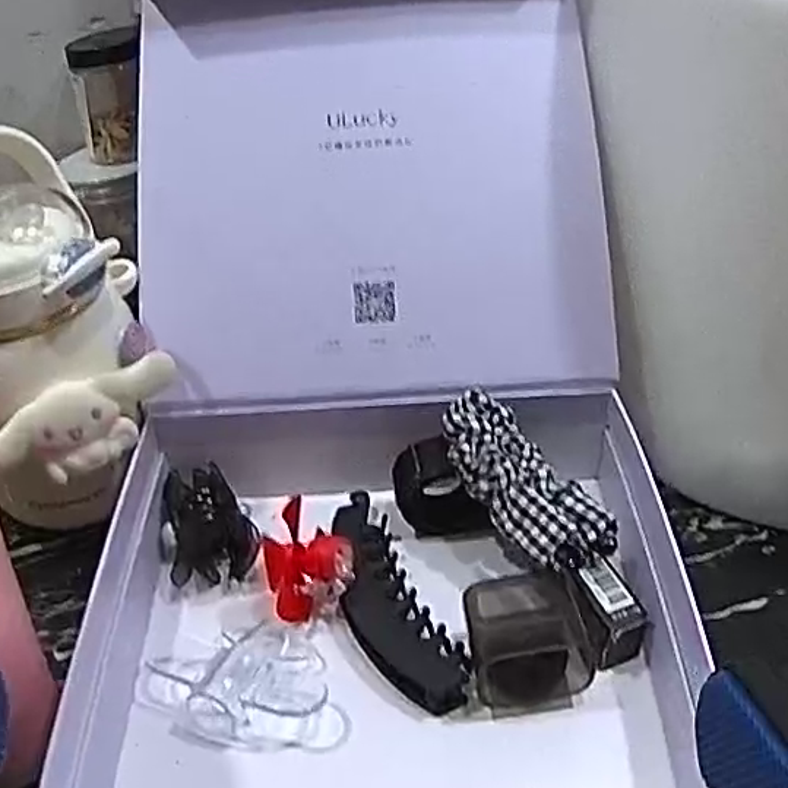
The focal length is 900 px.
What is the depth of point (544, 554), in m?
0.349
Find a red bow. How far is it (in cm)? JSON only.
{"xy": [306, 567], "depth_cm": 36.7}
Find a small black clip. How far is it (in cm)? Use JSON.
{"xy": [208, 531], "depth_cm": 39.8}
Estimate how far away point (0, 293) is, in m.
0.356
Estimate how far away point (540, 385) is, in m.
0.405
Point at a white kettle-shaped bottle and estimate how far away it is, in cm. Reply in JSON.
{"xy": [28, 297], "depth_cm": 36.0}
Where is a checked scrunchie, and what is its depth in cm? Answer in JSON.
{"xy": [522, 494], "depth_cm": 35.7}
